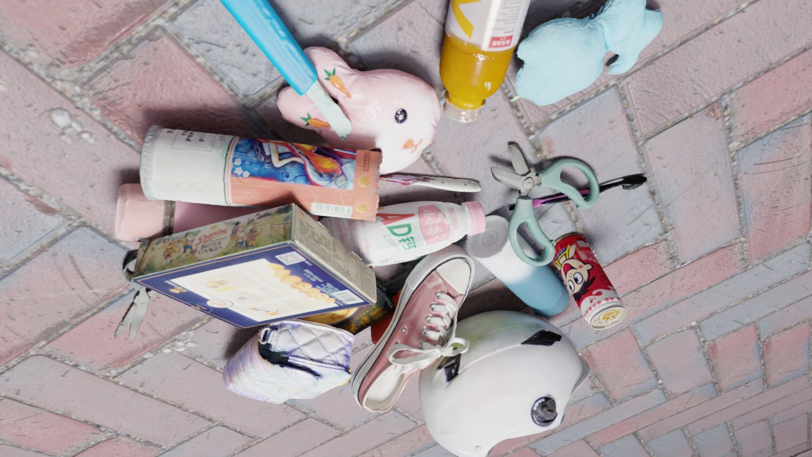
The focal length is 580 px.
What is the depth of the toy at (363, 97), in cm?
57.3
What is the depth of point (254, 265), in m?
0.587
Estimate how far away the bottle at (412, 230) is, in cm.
69.5
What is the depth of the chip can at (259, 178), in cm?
55.5
